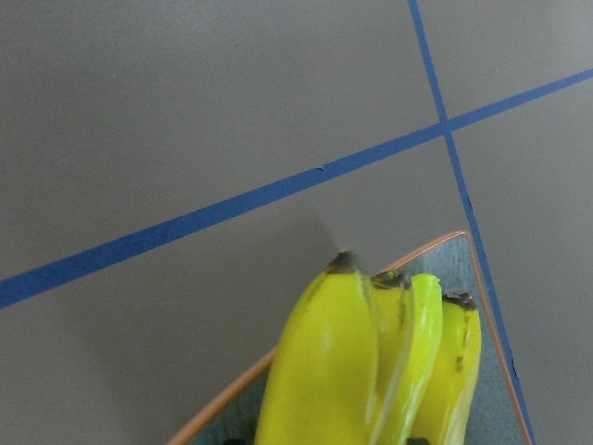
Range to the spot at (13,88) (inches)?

6.9in from the camera.

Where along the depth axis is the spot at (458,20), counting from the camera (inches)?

Maybe 14.2in.

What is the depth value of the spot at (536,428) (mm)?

Somewhere near 389mm.

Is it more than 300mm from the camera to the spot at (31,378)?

No.

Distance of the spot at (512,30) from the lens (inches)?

Close to 16.2in.

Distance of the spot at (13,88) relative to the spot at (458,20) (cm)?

Around 33.3cm.

